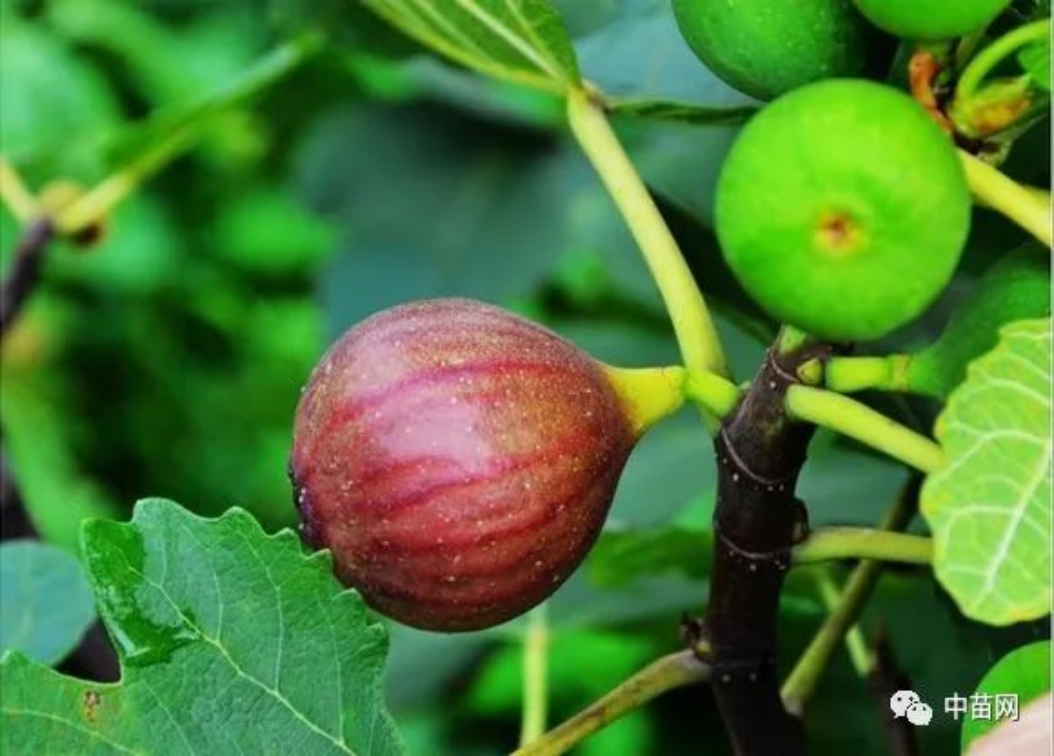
the green stem at <647, 235> long side: 5 centimetres
the ripe purple fig at <464, 460> - width: 5 centimetres
range to the ripe purple fig at <464, 460>: 46 centimetres
sensor-to-green stem at <647, 235> distance: 50 centimetres
